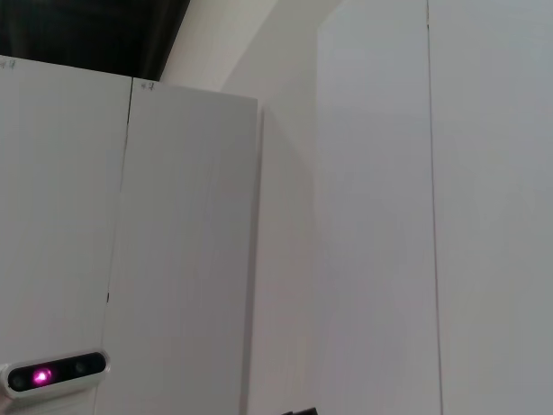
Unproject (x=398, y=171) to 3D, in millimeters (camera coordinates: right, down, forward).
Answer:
(190, -56, 848)

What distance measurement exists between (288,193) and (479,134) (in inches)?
23.17

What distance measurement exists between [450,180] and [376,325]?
10.59 inches

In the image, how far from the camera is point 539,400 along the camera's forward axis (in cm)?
57.5

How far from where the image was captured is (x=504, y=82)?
661mm

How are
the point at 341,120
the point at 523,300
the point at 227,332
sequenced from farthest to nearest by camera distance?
the point at 227,332 > the point at 341,120 > the point at 523,300

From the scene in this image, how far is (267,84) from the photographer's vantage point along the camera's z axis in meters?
1.453

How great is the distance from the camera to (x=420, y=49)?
825mm

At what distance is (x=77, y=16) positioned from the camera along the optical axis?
152.75 inches

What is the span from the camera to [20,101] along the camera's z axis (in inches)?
50.19

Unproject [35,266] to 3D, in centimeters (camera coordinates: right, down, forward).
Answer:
(-52.0, 12.7, 119.6)

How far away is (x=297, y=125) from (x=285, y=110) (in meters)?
0.098

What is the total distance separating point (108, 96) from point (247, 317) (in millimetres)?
640

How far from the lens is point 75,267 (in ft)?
4.008

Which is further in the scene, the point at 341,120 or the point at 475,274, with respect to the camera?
the point at 341,120

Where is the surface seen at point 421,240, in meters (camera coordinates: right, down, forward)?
(0.208, 0.048, 0.779)

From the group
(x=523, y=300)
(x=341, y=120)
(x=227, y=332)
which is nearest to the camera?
(x=523, y=300)

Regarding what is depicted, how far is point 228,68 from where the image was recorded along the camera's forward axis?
1816mm

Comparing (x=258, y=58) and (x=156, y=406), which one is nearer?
(x=156, y=406)

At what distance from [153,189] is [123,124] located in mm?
175

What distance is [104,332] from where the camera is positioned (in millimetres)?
1212

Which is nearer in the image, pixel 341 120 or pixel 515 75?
pixel 515 75

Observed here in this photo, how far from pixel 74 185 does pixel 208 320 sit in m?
0.438
